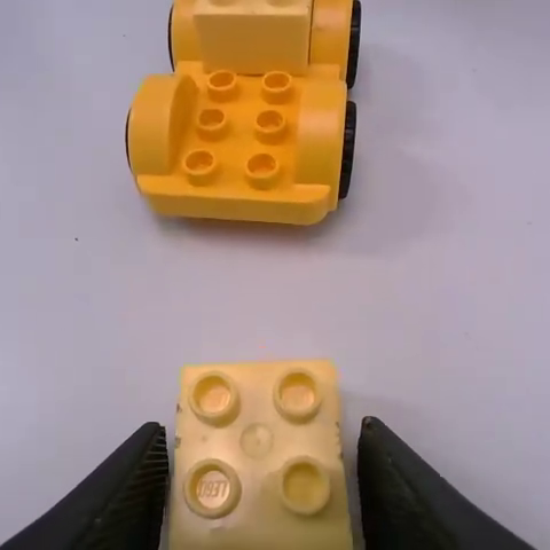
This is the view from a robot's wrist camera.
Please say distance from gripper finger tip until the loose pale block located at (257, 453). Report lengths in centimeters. ~1.1 cm
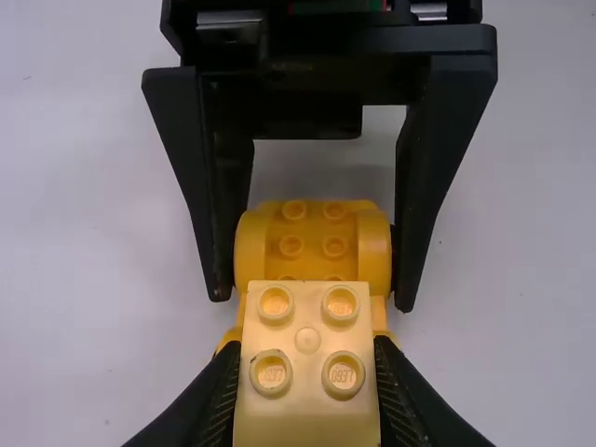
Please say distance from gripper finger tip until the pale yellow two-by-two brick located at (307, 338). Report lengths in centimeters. ~1.3 cm
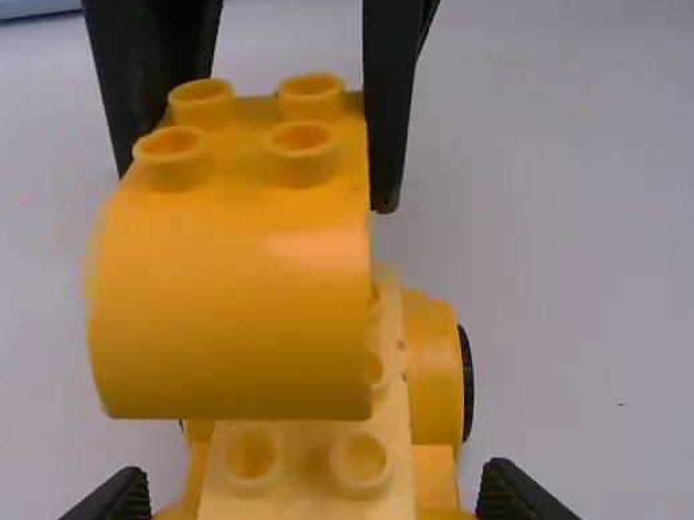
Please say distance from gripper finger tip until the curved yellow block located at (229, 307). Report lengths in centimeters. ~5.3 cm
